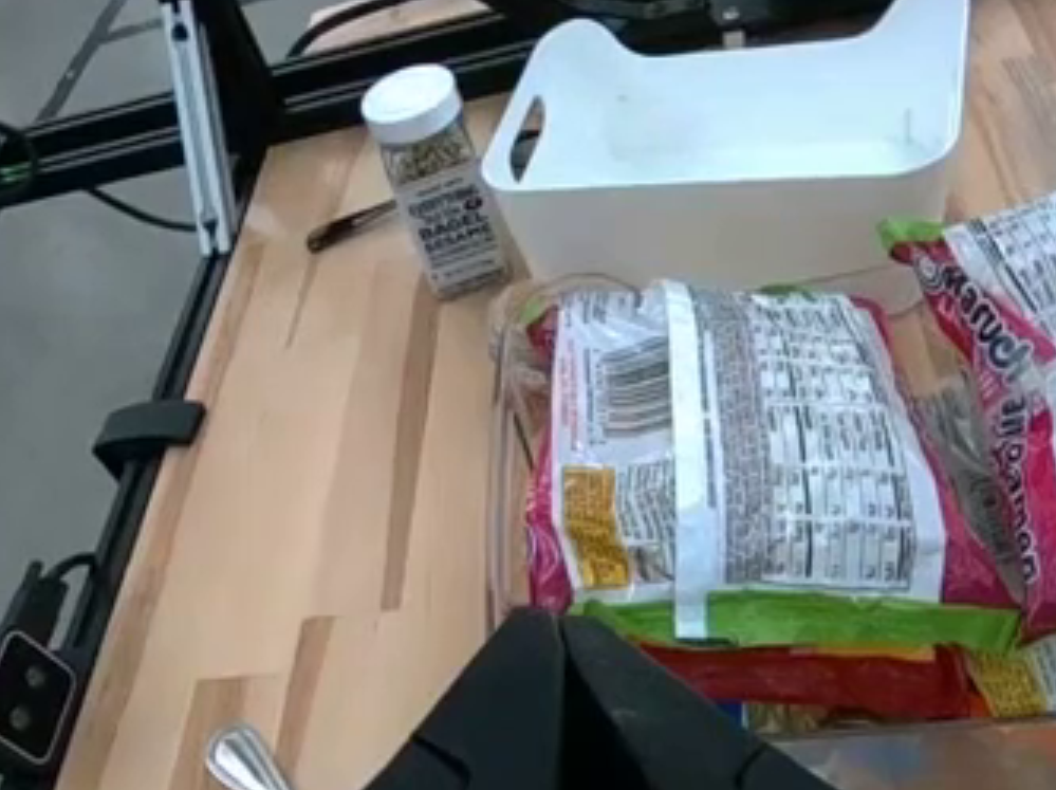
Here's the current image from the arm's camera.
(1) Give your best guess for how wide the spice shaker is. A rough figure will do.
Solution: 4 cm.
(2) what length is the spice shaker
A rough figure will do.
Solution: 11 cm.
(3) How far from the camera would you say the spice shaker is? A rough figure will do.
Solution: 46 cm.
